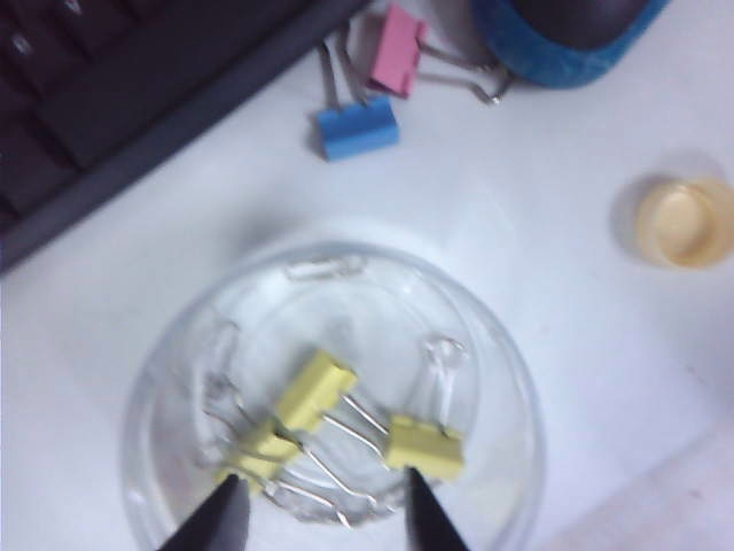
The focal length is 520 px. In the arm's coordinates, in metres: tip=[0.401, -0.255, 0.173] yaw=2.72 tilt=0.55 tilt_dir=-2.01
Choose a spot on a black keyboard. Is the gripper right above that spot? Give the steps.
Black keyboard: pixel (110, 83)
Spot straight below the gripper: (346, 396)
Error right in the image ≈ -0.073 m
Error up in the image ≈ 0.097 m
Image right, in the arm's axes = (cos(yaw), sin(yaw)) = (cos(2.72), sin(2.72)) = (-0.912, 0.409)
Image up, in the arm's axes = (-sin(yaw), cos(yaw)) = (-0.409, -0.912)
Move = error right × image right + error up × image up = -0.073 × (-0.912, 0.409) + 0.097 × (-0.409, -0.912) = (0.027, -0.118) m
Goal = tip + move = (0.401, -0.255) + (0.027, -0.118) = (0.428, -0.373) m
Distance to move = √(0.027² + (-0.118)²) = 0.121 m
Lined up (within 0.02 m)? 0.121 ≥ 0.02, so no
